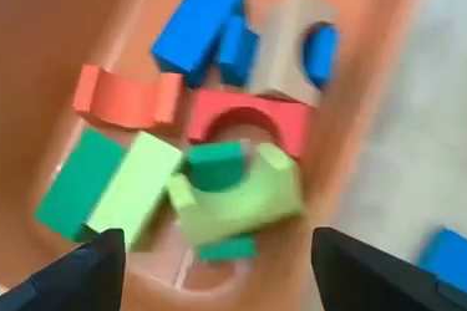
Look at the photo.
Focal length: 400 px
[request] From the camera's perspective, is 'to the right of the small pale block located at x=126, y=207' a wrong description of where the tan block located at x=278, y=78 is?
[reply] No
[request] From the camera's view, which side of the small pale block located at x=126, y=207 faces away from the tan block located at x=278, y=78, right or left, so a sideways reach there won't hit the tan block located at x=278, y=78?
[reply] Left
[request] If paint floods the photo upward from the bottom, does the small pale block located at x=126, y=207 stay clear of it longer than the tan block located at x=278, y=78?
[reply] No
